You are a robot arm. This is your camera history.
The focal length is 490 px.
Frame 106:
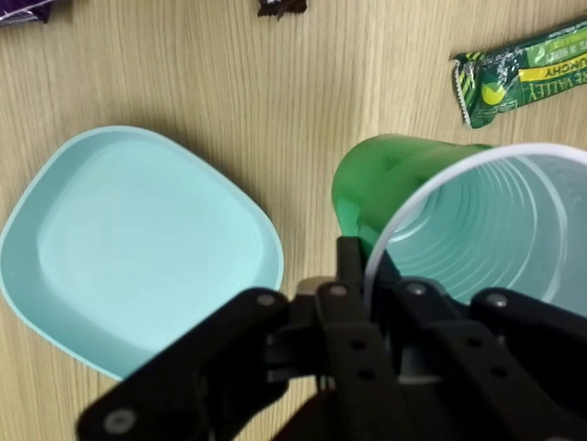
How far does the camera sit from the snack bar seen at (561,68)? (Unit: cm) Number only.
33.1

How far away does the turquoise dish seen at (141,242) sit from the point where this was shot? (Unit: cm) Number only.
36.9

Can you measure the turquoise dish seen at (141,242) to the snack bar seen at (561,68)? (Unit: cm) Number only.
31.4

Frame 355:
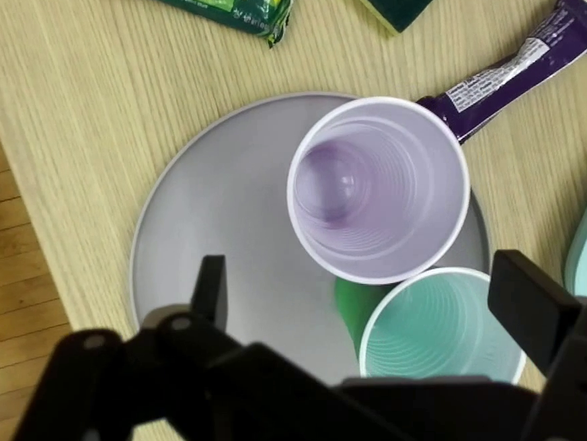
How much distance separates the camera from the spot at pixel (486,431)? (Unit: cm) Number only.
8.7

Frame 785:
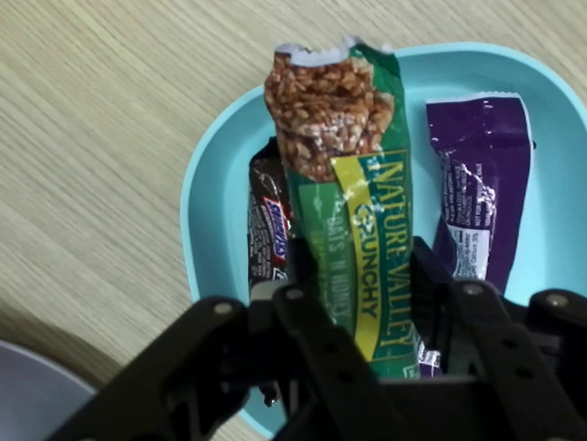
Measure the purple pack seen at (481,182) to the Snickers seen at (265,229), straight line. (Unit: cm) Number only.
9.6

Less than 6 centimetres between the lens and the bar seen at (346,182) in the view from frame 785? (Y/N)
N.

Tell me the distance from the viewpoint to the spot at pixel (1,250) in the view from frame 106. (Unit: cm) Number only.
33.6

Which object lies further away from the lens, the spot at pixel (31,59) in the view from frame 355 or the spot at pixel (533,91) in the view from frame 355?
spot at pixel (533,91) in the view from frame 355

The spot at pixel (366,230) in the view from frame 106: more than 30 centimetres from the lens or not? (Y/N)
N.

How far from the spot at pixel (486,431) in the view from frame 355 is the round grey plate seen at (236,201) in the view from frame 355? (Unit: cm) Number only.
28.3

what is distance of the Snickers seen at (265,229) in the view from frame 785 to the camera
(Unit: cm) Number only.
22.3

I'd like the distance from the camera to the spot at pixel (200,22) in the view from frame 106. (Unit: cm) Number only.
32.0

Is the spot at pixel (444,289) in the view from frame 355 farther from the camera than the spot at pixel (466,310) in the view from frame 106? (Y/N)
Y.

